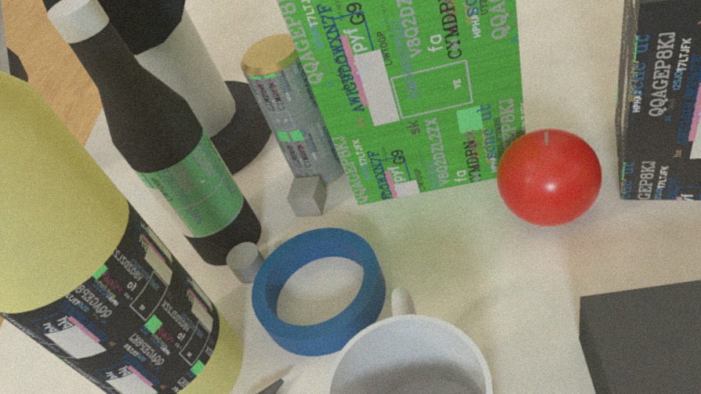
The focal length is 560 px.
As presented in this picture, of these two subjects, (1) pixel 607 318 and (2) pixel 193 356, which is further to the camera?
(2) pixel 193 356

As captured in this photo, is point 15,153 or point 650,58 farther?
point 650,58

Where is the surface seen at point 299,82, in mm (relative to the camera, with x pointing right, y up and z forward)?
(-40, 89, 431)

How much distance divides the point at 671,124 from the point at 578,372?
166mm

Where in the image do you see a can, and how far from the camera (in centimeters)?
(291, 108), 44.1 centimeters

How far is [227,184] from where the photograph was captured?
1.446ft

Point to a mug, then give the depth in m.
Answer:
(409, 357), 0.335 m

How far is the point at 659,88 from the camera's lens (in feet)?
1.099

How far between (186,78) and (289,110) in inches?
5.00

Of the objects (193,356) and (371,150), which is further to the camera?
(371,150)

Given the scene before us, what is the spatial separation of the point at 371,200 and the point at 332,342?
0.139 m

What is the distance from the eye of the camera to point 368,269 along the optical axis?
0.402 m

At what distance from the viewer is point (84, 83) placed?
8.484ft

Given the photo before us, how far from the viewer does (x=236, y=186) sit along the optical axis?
45.8 centimetres

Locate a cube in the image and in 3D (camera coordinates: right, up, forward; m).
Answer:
[307, 197], at (-0.036, 0.000, 0.471)

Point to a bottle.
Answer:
(159, 136)

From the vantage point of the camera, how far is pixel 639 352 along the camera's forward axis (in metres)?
0.285

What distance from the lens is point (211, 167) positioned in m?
0.421

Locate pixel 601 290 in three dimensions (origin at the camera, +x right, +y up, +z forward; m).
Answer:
(0.166, -0.062, 0.368)

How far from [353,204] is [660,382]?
27.3 centimetres

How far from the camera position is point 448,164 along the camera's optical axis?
1.469 ft
